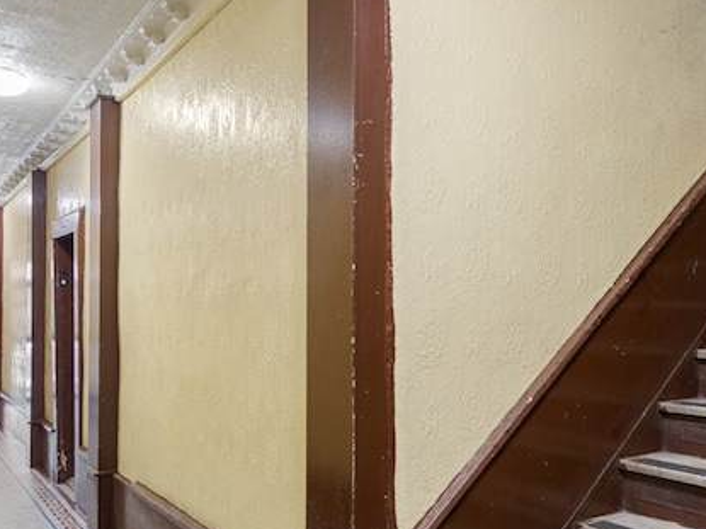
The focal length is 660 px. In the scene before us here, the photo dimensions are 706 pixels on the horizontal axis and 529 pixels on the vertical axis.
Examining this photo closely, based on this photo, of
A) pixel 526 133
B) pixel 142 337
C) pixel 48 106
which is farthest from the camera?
pixel 48 106

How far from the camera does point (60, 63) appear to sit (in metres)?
4.39

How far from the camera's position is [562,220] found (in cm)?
225

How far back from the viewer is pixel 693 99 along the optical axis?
106 inches

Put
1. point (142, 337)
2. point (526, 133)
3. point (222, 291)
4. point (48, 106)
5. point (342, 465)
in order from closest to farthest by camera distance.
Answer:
point (342, 465), point (526, 133), point (222, 291), point (142, 337), point (48, 106)

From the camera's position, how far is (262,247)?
255cm

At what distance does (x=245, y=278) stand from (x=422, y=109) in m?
1.10

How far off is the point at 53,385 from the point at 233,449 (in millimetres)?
3775

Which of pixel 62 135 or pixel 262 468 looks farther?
pixel 62 135

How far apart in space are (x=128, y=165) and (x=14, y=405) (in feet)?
16.7

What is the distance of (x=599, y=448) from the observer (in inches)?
88.9

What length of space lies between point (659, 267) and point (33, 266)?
6075 mm

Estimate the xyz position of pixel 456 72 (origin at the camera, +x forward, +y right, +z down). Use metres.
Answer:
(2.02, 0.32, -0.59)

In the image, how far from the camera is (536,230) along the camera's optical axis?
2176mm

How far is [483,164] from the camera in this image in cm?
207

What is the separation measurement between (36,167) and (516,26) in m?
6.19

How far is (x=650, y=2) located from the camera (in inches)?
101

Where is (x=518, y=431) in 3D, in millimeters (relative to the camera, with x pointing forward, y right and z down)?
(2056, 533, 539)

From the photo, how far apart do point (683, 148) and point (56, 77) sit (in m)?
3.96

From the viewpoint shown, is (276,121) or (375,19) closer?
(375,19)

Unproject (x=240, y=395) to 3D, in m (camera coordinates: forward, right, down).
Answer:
(2.71, -0.45, 0.53)

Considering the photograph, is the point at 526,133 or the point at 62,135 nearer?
the point at 526,133

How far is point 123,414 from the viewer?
4139 mm
